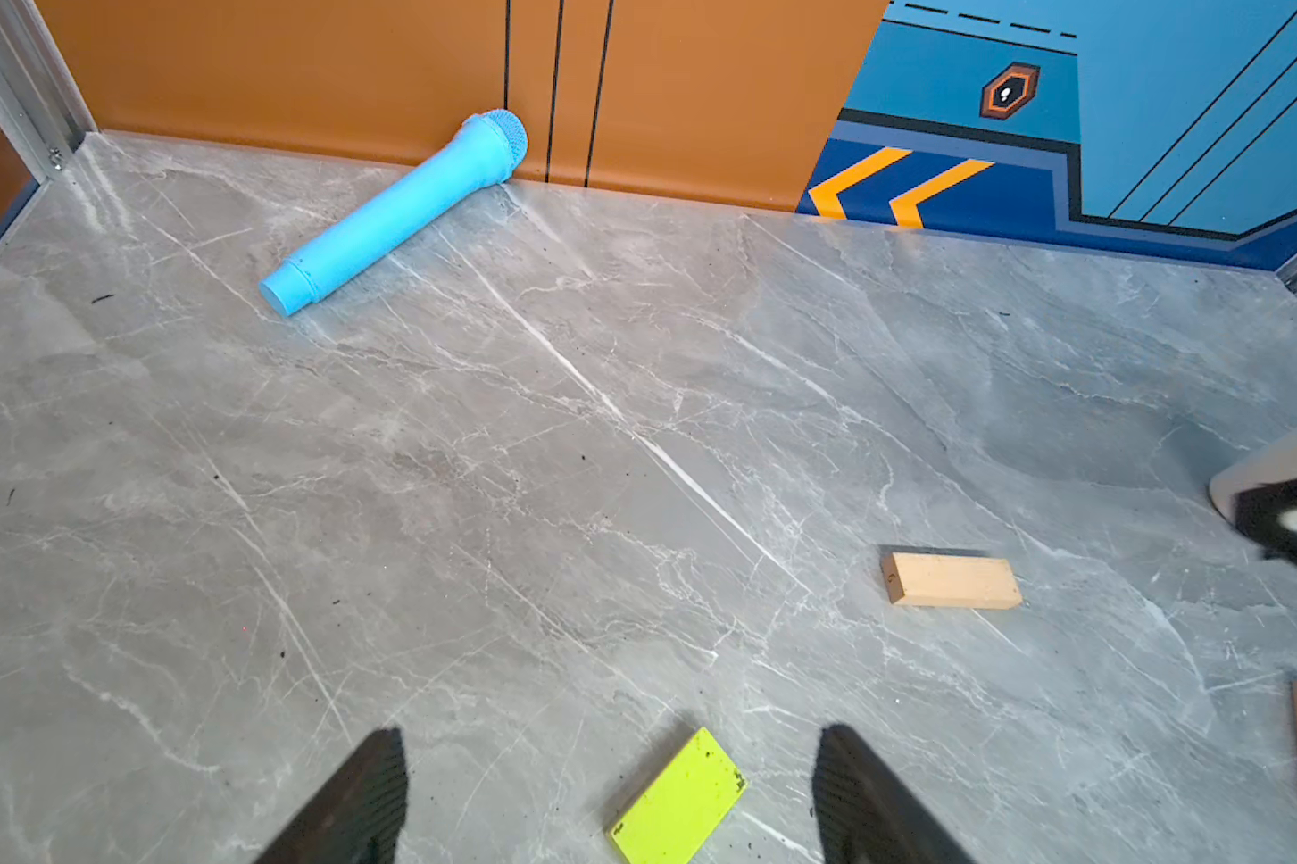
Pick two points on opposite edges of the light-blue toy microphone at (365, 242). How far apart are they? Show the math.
True size ≈ 22.8 cm
Endpoints: (277, 311), (521, 122)
Apparent size = √((521 − 277)² + (311 − 122)²) = 309 px
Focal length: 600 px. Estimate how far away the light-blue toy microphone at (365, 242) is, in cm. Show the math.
Distance from the camera = focal length × true size / apparent size = 600 × 22.8 / 309 = 44.3 cm
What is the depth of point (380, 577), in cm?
30.9
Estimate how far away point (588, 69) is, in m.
0.468
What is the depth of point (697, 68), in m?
0.471
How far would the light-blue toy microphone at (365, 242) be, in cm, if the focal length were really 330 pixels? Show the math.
Distance from the camera = focal length × true size / apparent size = 330 × 22.8 / 309 = 24.3 cm
